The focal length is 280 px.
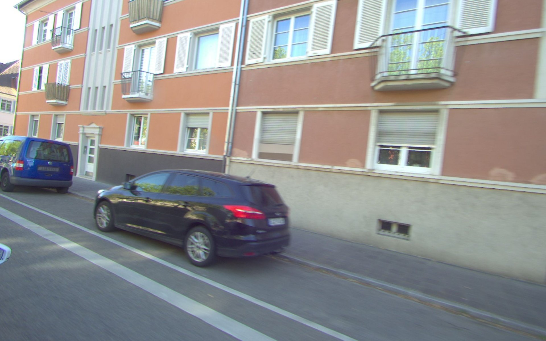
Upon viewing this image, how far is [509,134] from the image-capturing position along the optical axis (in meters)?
5.96

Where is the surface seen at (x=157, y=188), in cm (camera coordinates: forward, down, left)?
(528, 19, 220)

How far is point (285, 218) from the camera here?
5.11 meters

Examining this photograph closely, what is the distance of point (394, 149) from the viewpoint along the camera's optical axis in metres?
7.33

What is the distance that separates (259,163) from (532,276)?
706 centimetres

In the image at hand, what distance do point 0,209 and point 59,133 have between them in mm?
13804

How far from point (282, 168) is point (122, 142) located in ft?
29.1

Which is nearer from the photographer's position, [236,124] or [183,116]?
[236,124]

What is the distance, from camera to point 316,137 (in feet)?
27.0

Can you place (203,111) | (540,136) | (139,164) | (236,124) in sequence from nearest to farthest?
1. (540,136)
2. (236,124)
3. (203,111)
4. (139,164)

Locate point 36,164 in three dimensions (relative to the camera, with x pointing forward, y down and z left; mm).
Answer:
(9043, -438, 7672)

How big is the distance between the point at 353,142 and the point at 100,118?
1329 cm

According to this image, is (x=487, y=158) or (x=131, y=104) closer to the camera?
(x=487, y=158)

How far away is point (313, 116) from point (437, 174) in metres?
3.59

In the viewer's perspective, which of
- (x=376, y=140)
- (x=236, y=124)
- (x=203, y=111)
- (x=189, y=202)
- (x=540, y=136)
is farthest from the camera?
(x=203, y=111)

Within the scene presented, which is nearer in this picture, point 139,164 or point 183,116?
point 183,116

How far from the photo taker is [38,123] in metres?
19.3

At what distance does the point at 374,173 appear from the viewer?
23.8ft

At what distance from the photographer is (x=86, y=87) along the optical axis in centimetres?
1537

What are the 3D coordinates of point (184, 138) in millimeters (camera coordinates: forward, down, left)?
(11397, -1553, 3625)

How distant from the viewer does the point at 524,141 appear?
19.1 feet

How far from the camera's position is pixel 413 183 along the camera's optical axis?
6816 mm

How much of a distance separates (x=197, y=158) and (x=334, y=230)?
5835 mm
